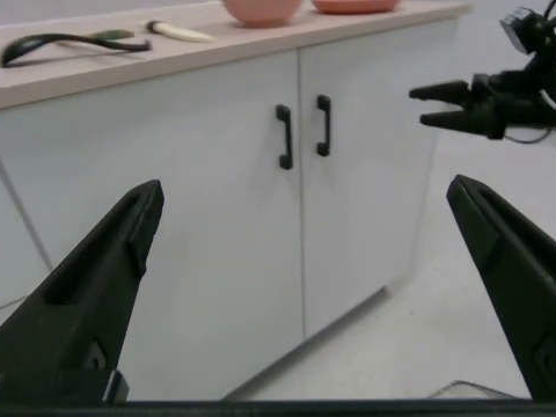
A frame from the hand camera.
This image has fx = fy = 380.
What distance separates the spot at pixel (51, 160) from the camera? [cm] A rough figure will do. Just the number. 42
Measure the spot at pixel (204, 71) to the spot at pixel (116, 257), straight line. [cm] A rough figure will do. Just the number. 43
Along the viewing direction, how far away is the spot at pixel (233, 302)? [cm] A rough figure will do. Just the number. 68
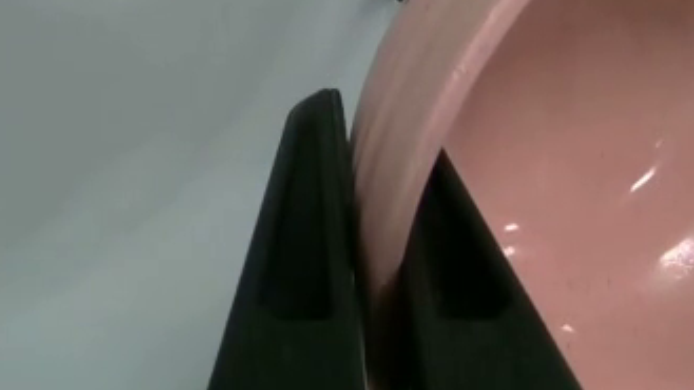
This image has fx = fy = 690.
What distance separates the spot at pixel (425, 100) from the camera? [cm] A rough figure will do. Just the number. 8
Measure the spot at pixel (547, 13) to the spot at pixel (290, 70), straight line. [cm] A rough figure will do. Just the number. 14
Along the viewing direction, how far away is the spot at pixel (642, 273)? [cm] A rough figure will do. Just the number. 17
